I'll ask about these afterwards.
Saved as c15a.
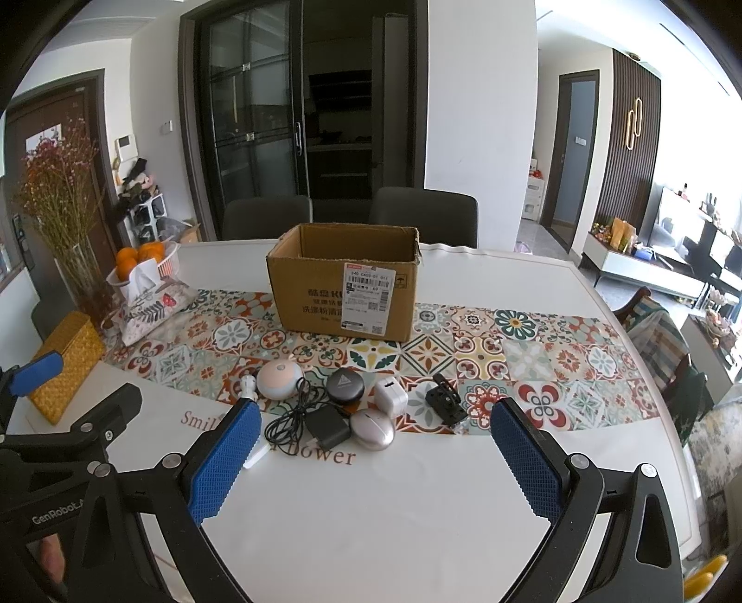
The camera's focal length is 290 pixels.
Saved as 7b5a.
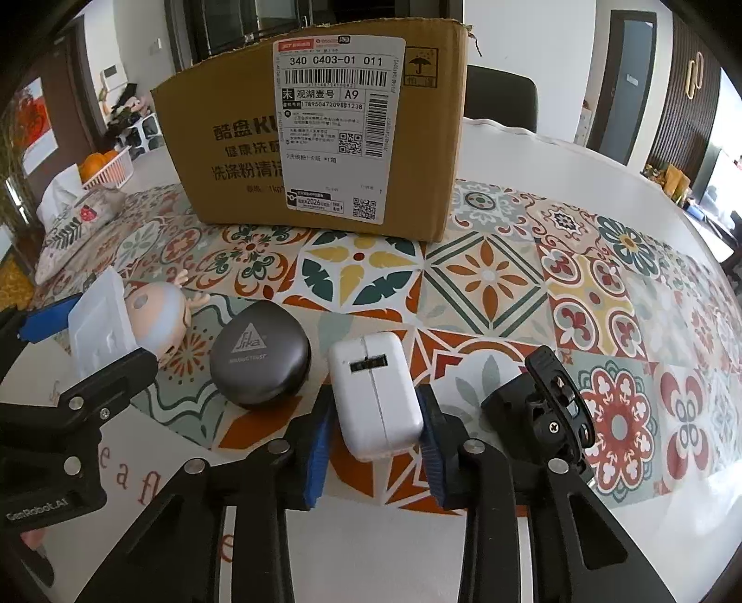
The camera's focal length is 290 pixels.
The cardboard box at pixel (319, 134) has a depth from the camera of 143 millimetres.
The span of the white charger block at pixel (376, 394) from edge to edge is 29 millimetres.
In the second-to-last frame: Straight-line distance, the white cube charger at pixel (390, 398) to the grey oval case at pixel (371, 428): 46 millimetres.
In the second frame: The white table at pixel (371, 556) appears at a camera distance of 94 millimetres.
